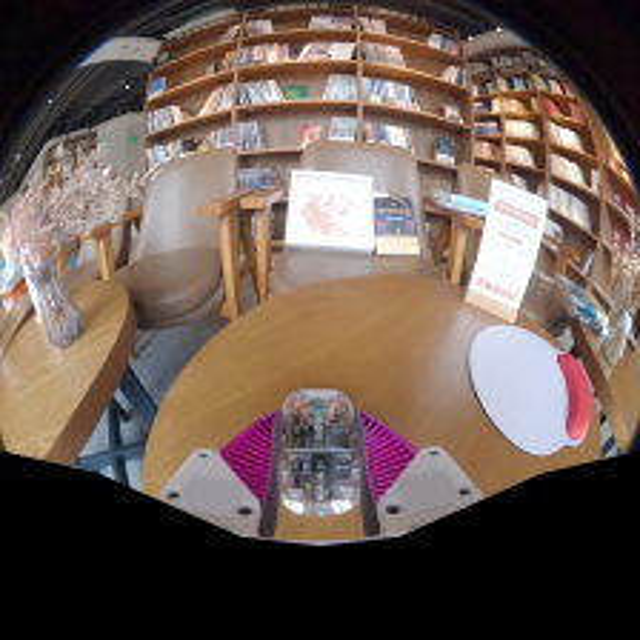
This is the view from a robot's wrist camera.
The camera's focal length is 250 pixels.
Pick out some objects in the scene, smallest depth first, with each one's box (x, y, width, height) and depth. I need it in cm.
white sign card: [466, 180, 83, 143], 27.1 cm
brown leather chair: [91, 149, 149, 180], 69.9 cm
book: [374, 197, 46, 57], 79.2 cm
white sign card: [286, 169, 88, 82], 80.2 cm
brown leather chair: [269, 140, 174, 154], 80.4 cm
book: [329, 117, 28, 26], 133.1 cm
book: [434, 137, 20, 29], 142.9 cm
book: [300, 123, 23, 26], 152.4 cm

